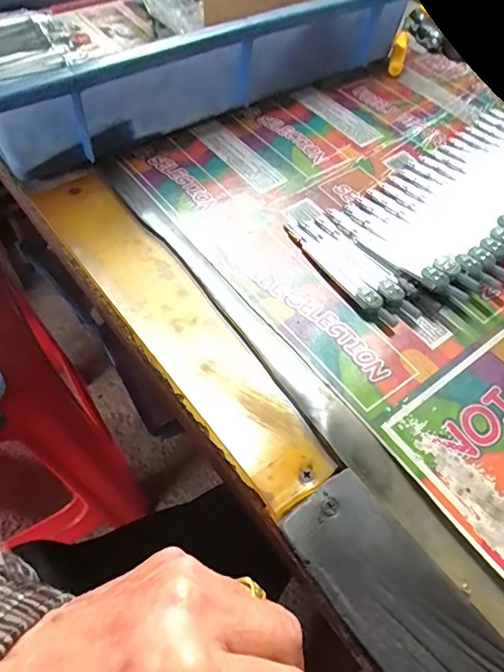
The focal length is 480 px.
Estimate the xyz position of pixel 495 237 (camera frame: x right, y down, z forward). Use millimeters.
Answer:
(173, -70, 340)

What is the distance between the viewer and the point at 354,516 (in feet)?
0.771

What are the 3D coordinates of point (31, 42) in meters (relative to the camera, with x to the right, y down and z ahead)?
(-0.200, -0.266, 0.435)

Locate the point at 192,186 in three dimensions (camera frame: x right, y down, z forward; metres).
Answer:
(-0.046, -0.116, 0.373)

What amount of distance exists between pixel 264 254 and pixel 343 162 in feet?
0.419

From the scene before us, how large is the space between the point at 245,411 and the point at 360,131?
0.954ft

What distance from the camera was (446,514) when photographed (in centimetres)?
24.5

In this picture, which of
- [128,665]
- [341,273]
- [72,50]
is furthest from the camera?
[72,50]

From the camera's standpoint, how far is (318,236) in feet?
1.148

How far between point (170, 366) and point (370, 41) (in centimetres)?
37.7

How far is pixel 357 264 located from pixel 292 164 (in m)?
0.119

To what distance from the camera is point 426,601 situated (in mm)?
216

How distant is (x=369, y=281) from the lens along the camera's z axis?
1.058 feet

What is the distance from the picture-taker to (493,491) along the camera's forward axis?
0.835 ft

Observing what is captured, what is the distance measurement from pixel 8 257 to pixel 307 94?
0.831m

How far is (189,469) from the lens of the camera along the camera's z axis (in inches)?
36.05

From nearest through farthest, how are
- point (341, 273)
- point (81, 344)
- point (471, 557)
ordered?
1. point (471, 557)
2. point (341, 273)
3. point (81, 344)

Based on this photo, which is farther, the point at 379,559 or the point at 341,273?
the point at 341,273

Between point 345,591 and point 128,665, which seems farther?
point 345,591

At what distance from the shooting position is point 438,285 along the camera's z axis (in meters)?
0.311

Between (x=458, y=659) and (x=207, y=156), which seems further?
(x=207, y=156)

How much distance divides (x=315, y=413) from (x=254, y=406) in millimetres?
34

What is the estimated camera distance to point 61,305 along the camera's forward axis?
102.8 cm
